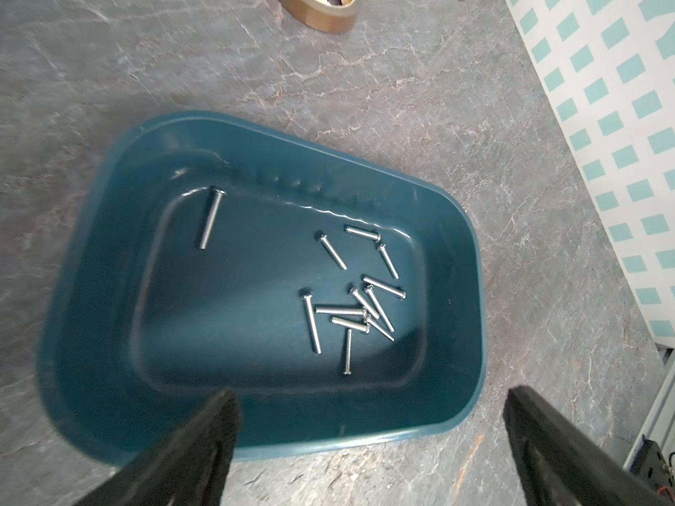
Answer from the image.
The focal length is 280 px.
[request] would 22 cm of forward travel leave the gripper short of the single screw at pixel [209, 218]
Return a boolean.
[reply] False
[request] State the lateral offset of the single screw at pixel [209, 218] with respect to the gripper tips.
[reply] Left by 11.0 cm.
